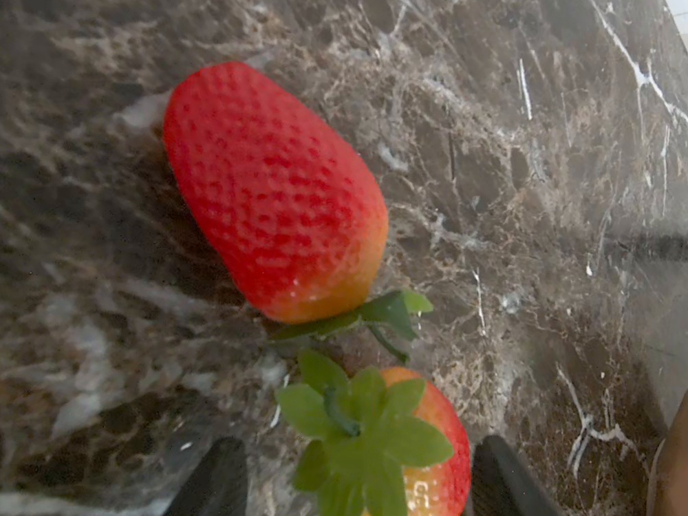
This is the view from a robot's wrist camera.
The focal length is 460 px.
The horizontal offset in the image from the tool tip to the red strawberry at <277, 187> is 15 mm left.
Only counting the approach direction, the red strawberry at <277, 187> is forward of the fingertip plane by 24 mm.
The up/down move of the end effector in its own frame that lines it up with the red strawberry at <277, 187> is 48 mm up.
